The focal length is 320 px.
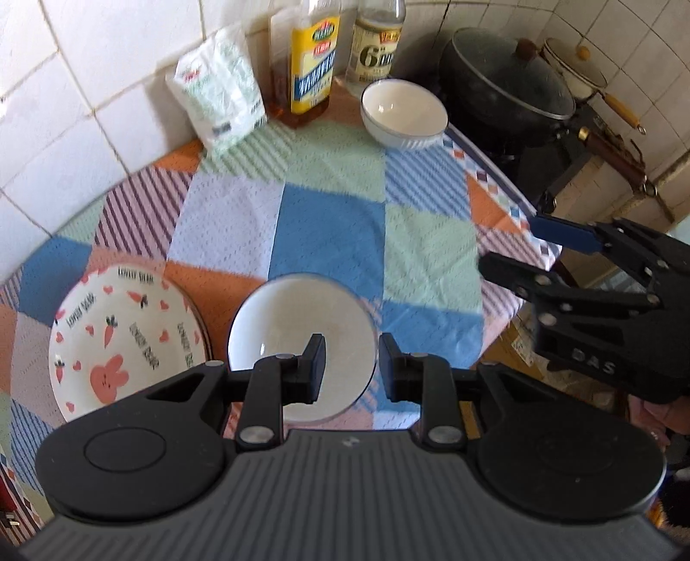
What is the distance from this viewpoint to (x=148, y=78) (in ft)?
0.86

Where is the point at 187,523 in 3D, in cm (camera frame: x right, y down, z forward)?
(-2.5, 4.0, 3.4)

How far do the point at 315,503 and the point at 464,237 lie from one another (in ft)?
1.28

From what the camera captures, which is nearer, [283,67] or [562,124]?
[283,67]

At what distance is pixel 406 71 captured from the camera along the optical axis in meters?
0.57

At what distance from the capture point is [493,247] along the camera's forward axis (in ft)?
1.30

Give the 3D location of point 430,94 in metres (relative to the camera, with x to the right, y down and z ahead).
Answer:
(0.116, -0.244, 0.402)

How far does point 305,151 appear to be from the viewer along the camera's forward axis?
1.322ft

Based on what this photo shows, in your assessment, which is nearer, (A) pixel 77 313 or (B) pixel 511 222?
(A) pixel 77 313

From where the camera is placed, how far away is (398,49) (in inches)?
19.42

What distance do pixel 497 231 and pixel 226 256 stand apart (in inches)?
13.60

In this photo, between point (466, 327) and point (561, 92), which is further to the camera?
point (561, 92)

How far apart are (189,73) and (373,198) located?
0.876ft

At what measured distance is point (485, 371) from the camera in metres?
0.09

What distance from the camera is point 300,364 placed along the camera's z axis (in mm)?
104

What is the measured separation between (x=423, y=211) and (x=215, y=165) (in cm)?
27.3

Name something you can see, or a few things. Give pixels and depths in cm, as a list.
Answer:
- counter (332, 233): 36.7 cm

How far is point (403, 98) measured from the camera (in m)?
0.41
